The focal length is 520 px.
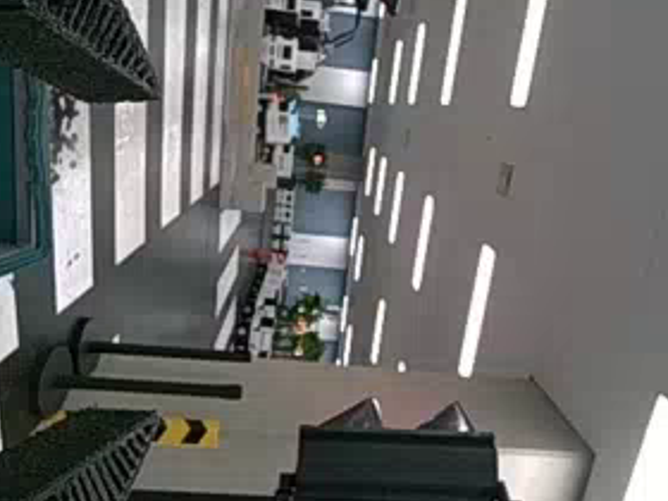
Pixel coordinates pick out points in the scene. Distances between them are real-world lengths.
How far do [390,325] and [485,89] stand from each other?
439.0 centimetres

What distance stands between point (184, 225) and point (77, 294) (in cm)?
224.6

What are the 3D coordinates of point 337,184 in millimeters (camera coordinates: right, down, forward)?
(109, -1687, 13356)

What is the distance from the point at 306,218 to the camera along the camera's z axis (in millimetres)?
13496

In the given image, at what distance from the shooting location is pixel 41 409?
2.341 metres

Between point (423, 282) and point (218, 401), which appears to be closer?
point (218, 401)

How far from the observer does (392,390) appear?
3.055m

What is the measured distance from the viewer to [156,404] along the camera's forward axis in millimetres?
2664

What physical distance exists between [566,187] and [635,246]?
0.839 meters

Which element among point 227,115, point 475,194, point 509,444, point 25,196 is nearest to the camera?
point 25,196

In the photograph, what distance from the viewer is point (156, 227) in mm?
3956

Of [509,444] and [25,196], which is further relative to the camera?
[509,444]

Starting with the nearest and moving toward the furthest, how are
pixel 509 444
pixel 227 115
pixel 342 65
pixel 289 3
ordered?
pixel 509 444, pixel 227 115, pixel 289 3, pixel 342 65

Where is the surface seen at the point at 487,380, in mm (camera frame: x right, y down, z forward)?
(987, 833, 3263)

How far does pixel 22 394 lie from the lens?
2227mm

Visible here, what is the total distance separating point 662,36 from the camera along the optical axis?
7.869ft

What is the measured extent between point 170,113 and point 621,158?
10.314 feet

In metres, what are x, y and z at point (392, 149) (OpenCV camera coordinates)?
(1.117, -1.921, 9.789)

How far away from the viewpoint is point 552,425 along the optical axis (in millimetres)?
2800

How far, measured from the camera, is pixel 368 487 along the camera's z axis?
1.780m

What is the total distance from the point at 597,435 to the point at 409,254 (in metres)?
4.998

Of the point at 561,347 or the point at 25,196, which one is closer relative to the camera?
the point at 25,196

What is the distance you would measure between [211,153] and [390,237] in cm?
406.8
